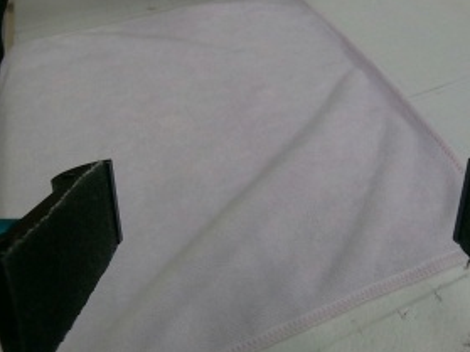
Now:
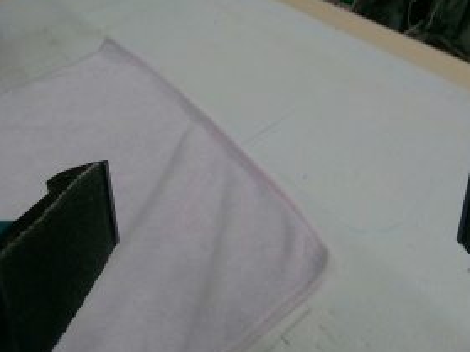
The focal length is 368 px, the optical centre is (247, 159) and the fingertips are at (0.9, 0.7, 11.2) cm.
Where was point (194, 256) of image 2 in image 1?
[347, 190]
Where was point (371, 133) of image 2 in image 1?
out of view
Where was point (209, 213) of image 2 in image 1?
[366, 154]
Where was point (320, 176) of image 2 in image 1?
out of view
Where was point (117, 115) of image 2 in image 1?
[277, 46]
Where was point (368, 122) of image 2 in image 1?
out of view
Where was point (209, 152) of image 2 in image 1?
[369, 97]
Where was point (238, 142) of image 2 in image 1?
[403, 93]
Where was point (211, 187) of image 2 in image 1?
[369, 131]
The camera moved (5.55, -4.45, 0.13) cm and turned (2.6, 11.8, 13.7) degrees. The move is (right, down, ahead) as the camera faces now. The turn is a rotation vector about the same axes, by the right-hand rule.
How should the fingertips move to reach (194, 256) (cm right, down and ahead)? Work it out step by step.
In image 1: (347, 190)
Lens distortion: small
Without the rotation = (347, 190) rotated by (-2.6, -11.8, -13.7) degrees = (276, 190)
Disparity in x = 276 − 194 = 82 px
Pixels from centre = 276 − 247 = 29 px
Depth = (focal length × move right − pixels from centre × move ahead) ÷ disparity = (368 × 5.55 − 29 × 0.13) ÷ 82 = (2042.4 − 3.77) ÷ 82 = 2038.63 ÷ 82 = 24.9 cm
Right of the camera = (x − centre x) × depth ÷ focal length = (194 − 247) × 24.9 ÷ 368 = -3.6 cm
Down from the camera = (y − centre y) × depth ÷ focal length = (256 − 159) × 24.9 ÷ 368 = 6.6 cm
From the fingertips = (right, down, depth) − fingertips = (-3.6, 6.6, 24.9) − (0.9, 0.7, 11.2) = (-4.5, 5.9, 13.7) cm
If I closed now, would that point be between the fingertips? no
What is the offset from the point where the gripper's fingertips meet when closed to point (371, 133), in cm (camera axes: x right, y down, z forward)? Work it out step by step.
In image 1: out of view, so can't triangulate
Depth by eye ≈ 31.4 cm
Right of the camera = (x − centre x) × depth ÷ focal length = (371 − 247) × 31.4 ÷ 368 = 10.6 cm
Down from the camera = (y − centre y) × depth ÷ focal length = (133 − 159) × 31.4 ÷ 368 = -2.2 cm
From the fingertips = (right, down, depth) − fingertips = (10.6, -2.2, 31.4) − (0.9, 0.7, 11.2) = (9.7, -2.9, 20.2) cm
If I closed now, would that point be between the fingertips? no
